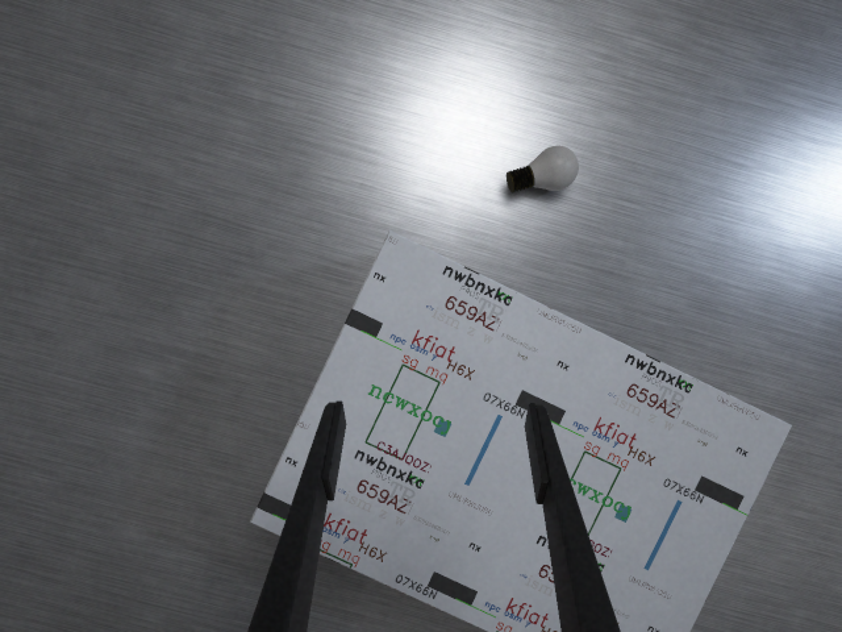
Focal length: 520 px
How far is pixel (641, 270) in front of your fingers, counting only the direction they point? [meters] 0.207 metres
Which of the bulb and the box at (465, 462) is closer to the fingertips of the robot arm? the box
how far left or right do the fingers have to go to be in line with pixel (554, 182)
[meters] right 0.073 metres
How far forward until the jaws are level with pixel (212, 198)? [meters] 0.225 metres
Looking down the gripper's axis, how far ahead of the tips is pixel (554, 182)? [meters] 0.221 metres
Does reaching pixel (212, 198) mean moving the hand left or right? left
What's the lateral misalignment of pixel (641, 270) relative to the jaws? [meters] right 0.137 metres
